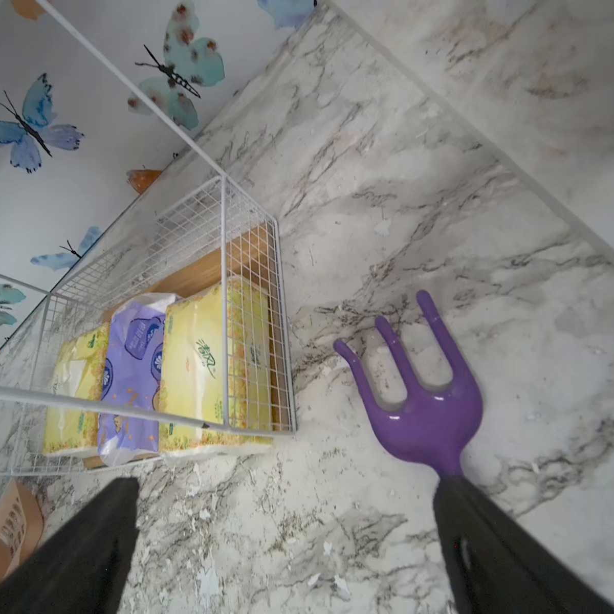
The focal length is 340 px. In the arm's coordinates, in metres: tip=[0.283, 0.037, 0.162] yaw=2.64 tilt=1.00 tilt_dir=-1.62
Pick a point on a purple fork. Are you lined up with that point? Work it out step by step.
Purple fork: pixel (424, 433)
Spot straight below the gripper: (420, 478)
Gap right in the image: about 0.009 m
Gap up in the image: about 0.025 m
Image right, in the arm's axes = (cos(yaw), sin(yaw)) = (cos(2.64), sin(2.64)) = (-0.877, 0.481)
Image up, in the arm's axes = (-sin(yaw), cos(yaw)) = (-0.481, -0.877)
Move = gap right * image right + gap up * image up = 0.009 * (-0.877, 0.481) + 0.025 * (-0.481, -0.877) = (-0.020, -0.018) m
Target = tip + move = (0.283, 0.037) + (-0.020, -0.018) = (0.263, 0.019) m
Distance to move = sqrt((-0.020)^2 + (-0.018)^2) = 0.027 m
Lined up (within 0.02 m)? 0.027 >= 0.02, so no
